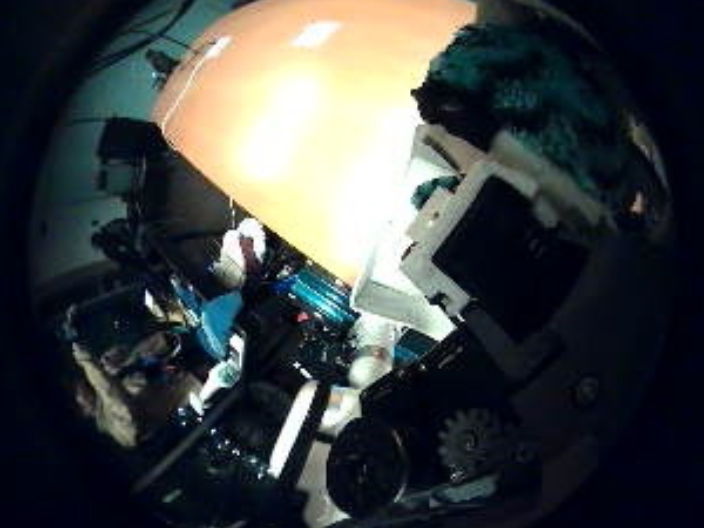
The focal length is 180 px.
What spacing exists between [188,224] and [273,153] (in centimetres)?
239.5

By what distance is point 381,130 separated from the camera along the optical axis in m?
0.365

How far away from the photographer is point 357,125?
37.4cm

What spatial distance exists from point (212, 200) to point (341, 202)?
2.028 m

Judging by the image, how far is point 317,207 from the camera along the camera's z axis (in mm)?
453

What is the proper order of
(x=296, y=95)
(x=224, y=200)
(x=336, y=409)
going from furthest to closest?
(x=224, y=200) → (x=296, y=95) → (x=336, y=409)

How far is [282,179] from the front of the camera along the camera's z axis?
0.456 metres

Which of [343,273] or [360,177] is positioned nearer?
[360,177]

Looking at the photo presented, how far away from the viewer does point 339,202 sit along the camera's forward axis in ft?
1.434

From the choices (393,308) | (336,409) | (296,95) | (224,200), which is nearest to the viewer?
(336,409)

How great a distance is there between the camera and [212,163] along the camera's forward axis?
0.505 meters

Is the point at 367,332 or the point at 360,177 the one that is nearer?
the point at 360,177

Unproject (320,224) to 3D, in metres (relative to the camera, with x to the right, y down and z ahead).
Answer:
(-0.086, -0.107, 0.463)

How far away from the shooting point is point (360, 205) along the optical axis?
42.6cm

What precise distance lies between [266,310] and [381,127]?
68.7cm

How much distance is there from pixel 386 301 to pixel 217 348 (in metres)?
0.616

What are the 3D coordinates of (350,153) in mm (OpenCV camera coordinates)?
(-2, -280, 398)

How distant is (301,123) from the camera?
0.402m

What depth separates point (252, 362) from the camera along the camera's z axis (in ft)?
2.335

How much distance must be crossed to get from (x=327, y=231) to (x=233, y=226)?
163.4cm

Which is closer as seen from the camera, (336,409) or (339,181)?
(336,409)

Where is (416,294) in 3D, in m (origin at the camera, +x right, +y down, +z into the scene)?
(0.164, 0.079, 0.434)

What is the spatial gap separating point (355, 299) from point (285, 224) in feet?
1.050
